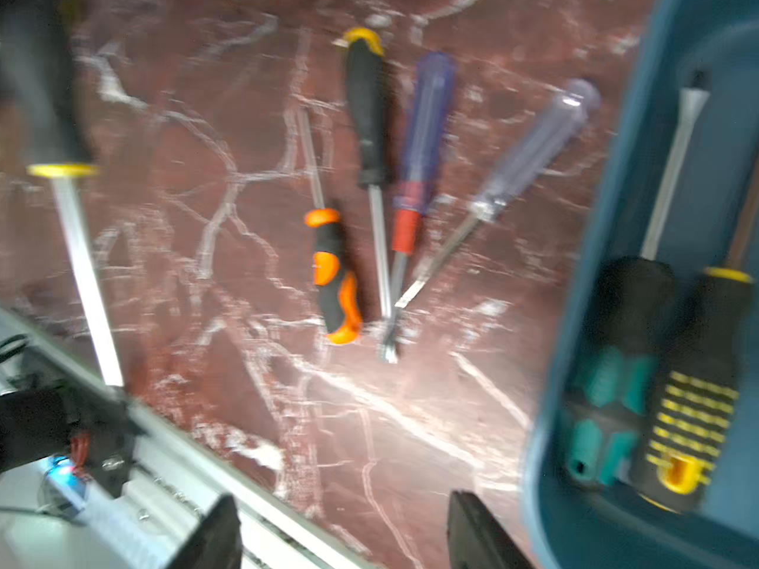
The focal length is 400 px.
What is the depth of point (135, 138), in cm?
36.0
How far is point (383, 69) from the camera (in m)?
0.25
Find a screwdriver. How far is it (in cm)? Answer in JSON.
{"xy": [337, 283], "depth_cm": 24.0}
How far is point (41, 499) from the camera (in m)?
0.43
